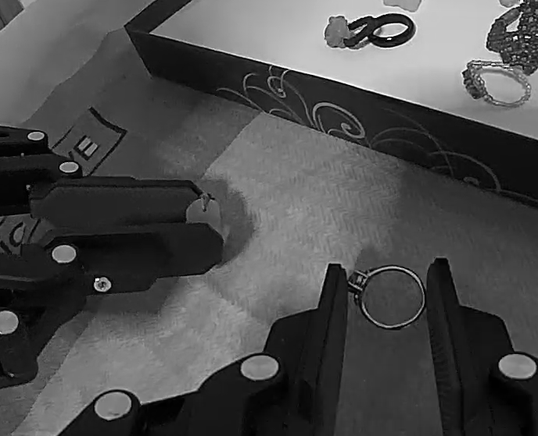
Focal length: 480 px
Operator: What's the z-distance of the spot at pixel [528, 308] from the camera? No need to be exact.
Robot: 12 centimeters
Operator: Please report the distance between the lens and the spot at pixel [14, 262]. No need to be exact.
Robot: 11 centimeters
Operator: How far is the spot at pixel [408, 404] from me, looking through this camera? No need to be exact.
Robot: 12 centimeters
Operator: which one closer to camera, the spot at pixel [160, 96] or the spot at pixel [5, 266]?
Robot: The spot at pixel [5, 266]
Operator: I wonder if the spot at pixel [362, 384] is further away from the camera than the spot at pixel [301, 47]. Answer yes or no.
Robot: No
